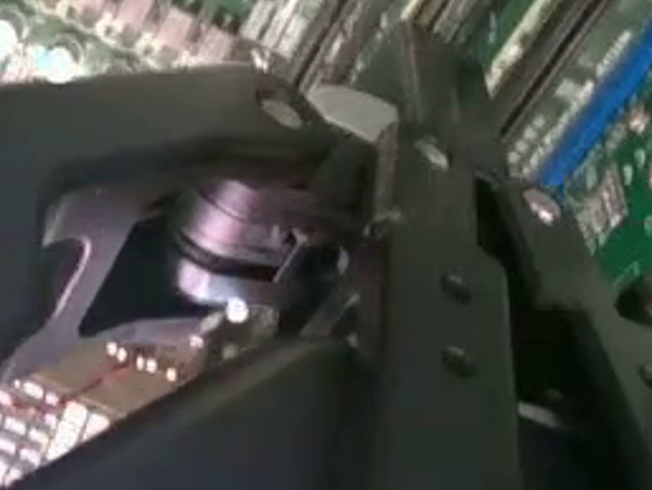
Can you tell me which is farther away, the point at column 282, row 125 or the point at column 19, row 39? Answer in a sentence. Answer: I think the point at column 19, row 39.
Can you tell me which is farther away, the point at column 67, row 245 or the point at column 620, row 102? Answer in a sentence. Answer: I think the point at column 620, row 102.
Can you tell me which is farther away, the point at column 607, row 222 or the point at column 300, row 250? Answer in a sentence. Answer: I think the point at column 607, row 222.
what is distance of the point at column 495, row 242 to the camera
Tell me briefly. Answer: Roughly 4.9 in from the viewpoint.
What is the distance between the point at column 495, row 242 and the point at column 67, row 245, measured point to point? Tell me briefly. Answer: Approximately 2.1 in.
